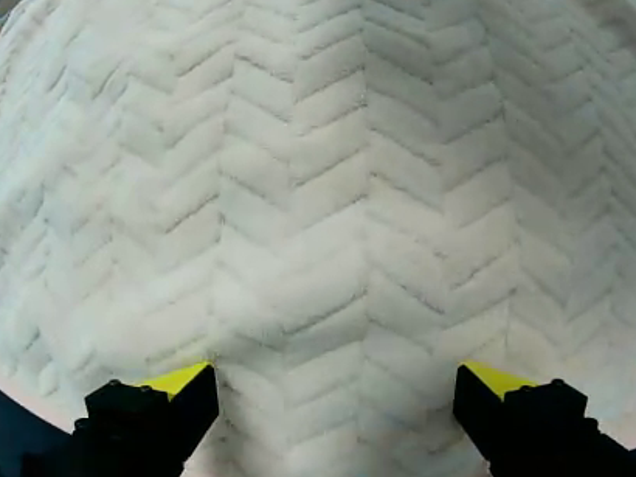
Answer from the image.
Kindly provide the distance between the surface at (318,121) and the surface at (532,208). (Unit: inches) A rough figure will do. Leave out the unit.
3
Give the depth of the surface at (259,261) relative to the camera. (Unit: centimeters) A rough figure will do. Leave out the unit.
11
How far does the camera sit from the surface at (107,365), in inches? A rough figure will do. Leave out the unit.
4
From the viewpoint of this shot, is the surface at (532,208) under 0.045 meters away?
no
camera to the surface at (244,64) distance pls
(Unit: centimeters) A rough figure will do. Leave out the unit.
11
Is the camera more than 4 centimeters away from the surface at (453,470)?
yes
